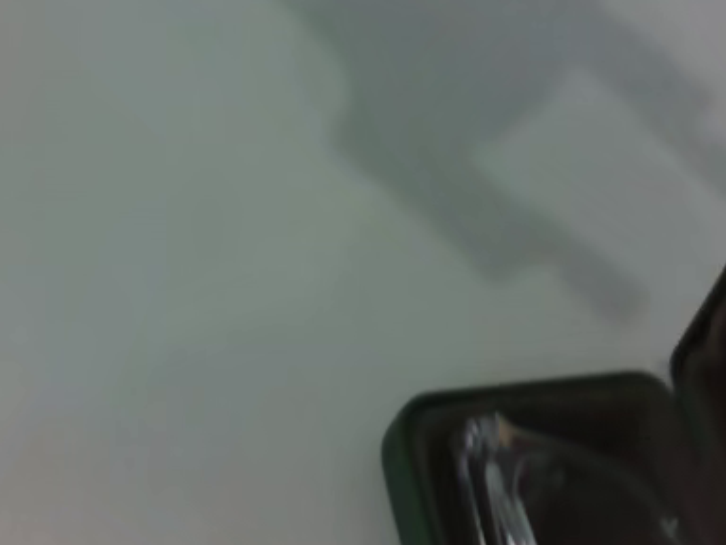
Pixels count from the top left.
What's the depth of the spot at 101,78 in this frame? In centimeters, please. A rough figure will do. Roughly 27 cm from the viewpoint.
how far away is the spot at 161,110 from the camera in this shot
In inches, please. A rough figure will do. The depth is 11 in.
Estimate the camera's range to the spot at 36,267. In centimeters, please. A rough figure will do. About 25 cm.
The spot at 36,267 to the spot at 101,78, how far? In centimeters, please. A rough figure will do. 6 cm or so.
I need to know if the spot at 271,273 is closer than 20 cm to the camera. no
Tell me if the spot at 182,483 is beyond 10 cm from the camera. yes
